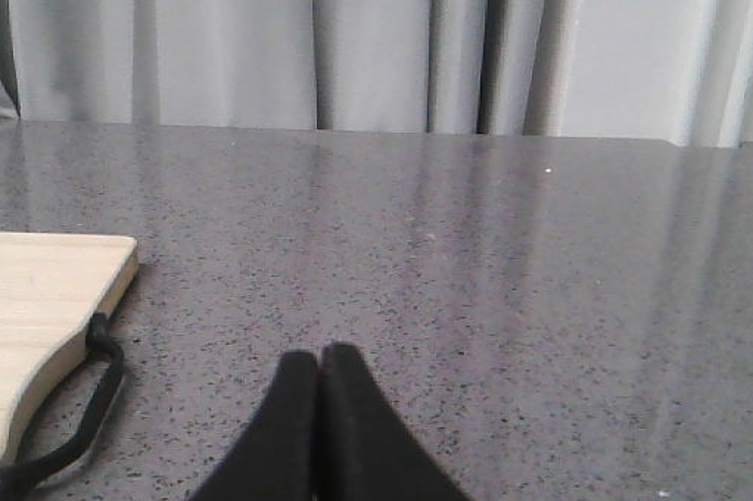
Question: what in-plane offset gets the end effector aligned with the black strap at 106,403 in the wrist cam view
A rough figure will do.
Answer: Jog 82 mm to the left and 96 mm down.

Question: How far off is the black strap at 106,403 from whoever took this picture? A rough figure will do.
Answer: I'd estimate 274 mm.

